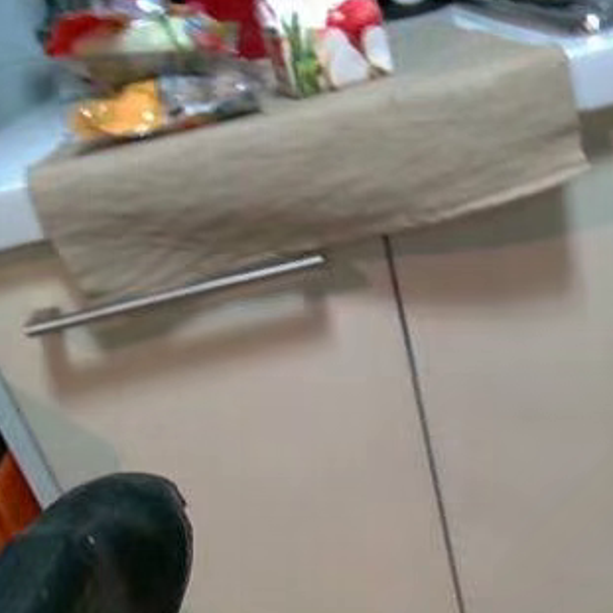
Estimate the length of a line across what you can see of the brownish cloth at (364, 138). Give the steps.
Physical span: about 32.8 cm
Endpoints: (45, 236), (569, 77)
Span in pixels = sqrt((569 - 45)^2 + (236 - 77)^2) = 548 px
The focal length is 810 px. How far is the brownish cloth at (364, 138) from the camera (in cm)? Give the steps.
Distance = focal length * physical span / span in pixels = 810 * 32.8 / 548 = 48.5 cm
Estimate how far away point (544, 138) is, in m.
0.483
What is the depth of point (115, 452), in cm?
59.2
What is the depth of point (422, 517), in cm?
66.2
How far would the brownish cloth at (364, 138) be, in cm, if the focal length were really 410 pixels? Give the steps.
Distance = focal length * physical span / span in pixels = 410 * 32.8 / 548 = 24.5 cm
